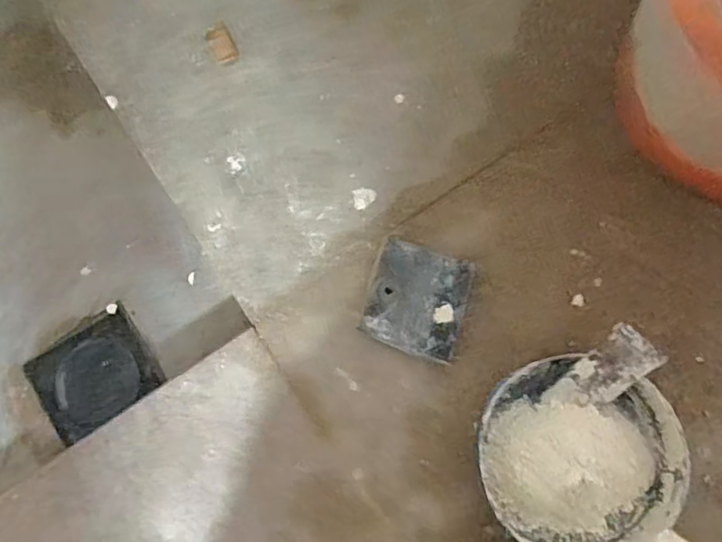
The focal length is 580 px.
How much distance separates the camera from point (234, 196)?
1.522 feet

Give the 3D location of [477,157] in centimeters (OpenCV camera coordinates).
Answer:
(9.4, -9.2, 46.7)

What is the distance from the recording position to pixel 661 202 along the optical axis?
17.90 inches

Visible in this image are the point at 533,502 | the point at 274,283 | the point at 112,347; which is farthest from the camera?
the point at 112,347

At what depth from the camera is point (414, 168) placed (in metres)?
0.467

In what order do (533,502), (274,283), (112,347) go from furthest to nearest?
(112,347) → (274,283) → (533,502)

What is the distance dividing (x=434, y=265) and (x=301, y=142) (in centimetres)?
14.8

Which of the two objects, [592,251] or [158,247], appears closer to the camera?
[592,251]

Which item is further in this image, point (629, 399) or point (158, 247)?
point (158, 247)

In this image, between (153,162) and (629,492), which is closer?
(629,492)

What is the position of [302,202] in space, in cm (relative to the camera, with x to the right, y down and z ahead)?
(-4.7, -5.5, 46.3)

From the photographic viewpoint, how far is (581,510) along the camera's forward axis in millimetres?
406

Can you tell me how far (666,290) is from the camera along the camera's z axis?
0.447 meters

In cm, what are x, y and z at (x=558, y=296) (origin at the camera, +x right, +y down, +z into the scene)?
(15.4, 2.0, 44.9)

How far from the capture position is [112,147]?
1.844 feet

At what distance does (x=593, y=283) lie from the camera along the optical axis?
1.477 feet

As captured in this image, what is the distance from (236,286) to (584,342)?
0.897 feet

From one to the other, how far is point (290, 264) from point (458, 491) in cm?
21.3

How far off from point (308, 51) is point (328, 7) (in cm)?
4.4

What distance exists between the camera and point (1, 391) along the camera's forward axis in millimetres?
529

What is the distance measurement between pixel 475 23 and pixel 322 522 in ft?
1.378

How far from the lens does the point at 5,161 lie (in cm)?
56.6

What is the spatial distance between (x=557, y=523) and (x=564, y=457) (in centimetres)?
5.8
